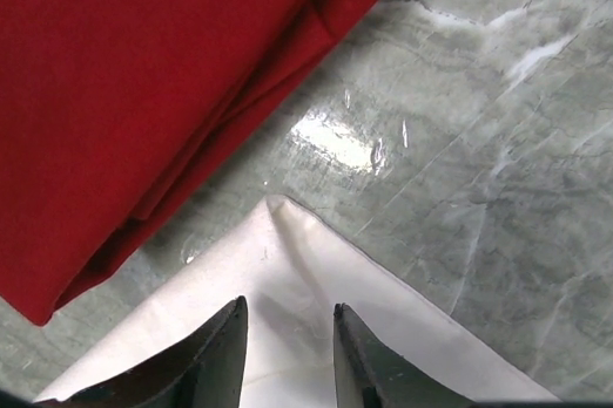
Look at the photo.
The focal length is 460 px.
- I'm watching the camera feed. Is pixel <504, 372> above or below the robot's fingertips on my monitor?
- Below
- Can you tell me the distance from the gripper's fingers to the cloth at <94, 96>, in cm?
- Approx. 8.6 cm
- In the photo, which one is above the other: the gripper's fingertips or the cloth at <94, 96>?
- The cloth at <94, 96>
